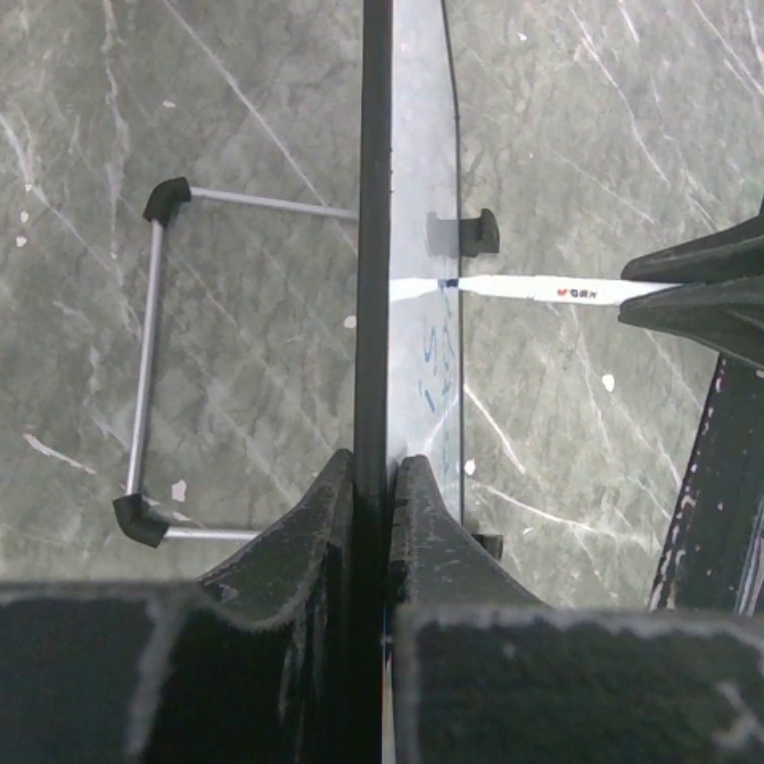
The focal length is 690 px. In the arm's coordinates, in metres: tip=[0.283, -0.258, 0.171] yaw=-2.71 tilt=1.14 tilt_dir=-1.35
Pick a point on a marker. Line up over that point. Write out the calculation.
Marker: pixel (518, 287)
Where the gripper would land: (238, 499)
Error right in the picture ~ 0.084 m
Error up in the picture ~ 0.079 m
Picture right, in the arm's axes = (cos(yaw), sin(yaw)) = (cos(-2.71), sin(-2.71)) = (-0.908, -0.418)
Picture up, in the arm's axes = (-sin(yaw), cos(yaw)) = (0.418, -0.908)
Move = error right * picture right + error up * picture up = 0.084 * (-0.908, -0.418) + 0.079 * (0.418, -0.908) = (-0.043, -0.107) m
Goal = tip + move = (0.283, -0.258) + (-0.043, -0.107) = (0.240, -0.365) m
Distance to move = sqrt((-0.043)**2 + (-0.107)**2) = 0.115 m
Lined up to begin with (within 0.02 m)? 0.115 >= 0.02, so no
